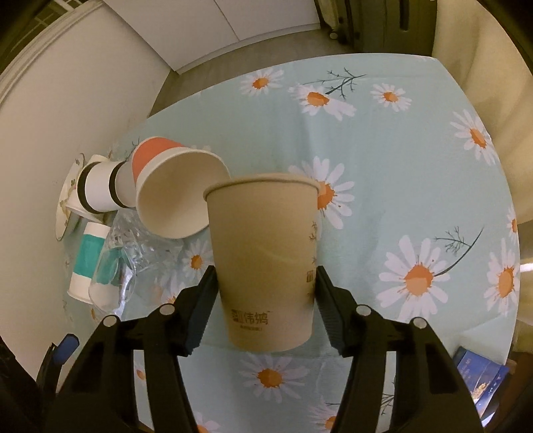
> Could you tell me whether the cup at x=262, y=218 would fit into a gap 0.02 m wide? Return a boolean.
false
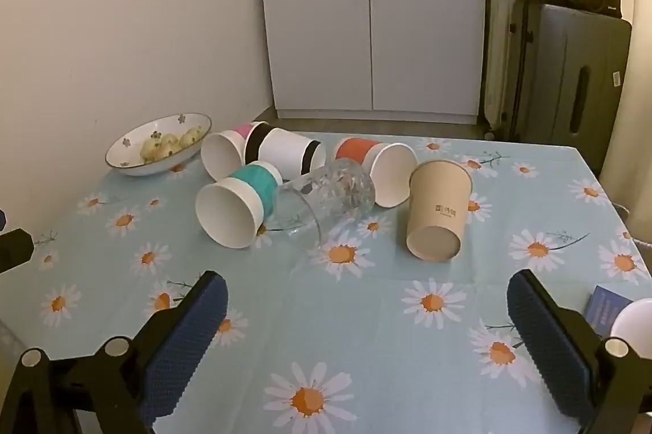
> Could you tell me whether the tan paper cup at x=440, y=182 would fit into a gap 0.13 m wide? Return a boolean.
true
